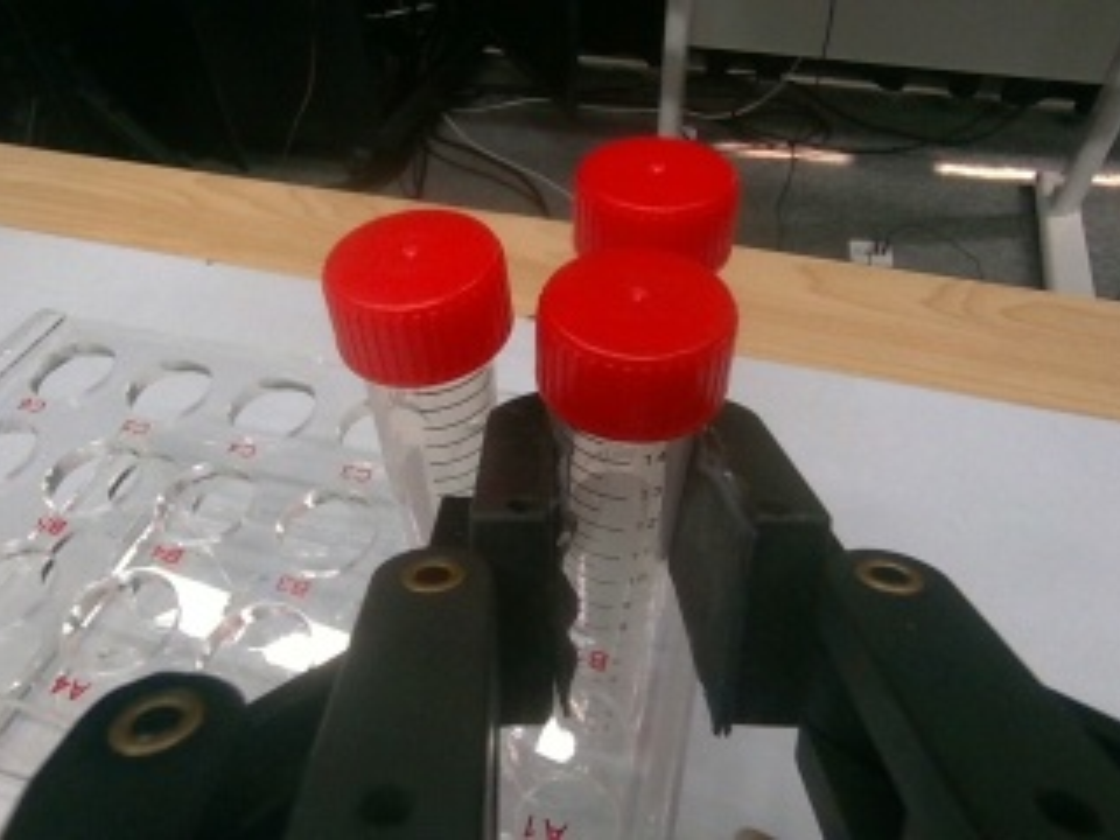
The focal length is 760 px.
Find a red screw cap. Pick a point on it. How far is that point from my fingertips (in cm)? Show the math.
Where the fingertips would meet: at (601, 462), depth: about 11.2 cm
Red screw cap: at (659, 183), depth: about 7.8 cm
Ahead = object depth - fingertip depth = 7.8 - 11.2 = -3.4 cm
Right of the fingertips: about 0.3 cm
Down from the fingertips: about -3.1 cm
Total distance = sqrt(ahead^2 + right^2 + down^2) = sqrt((-3.4)^2 + 0.3^2 + (-3.1)^2) = 4.6 cm
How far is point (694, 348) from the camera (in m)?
0.062
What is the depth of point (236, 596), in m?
0.123
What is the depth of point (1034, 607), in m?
0.190
